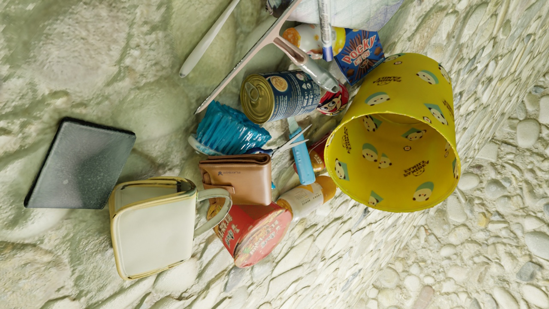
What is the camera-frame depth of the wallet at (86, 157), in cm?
48.1
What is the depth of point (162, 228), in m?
0.565
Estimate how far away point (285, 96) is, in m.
0.585
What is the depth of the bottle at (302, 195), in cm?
93.4
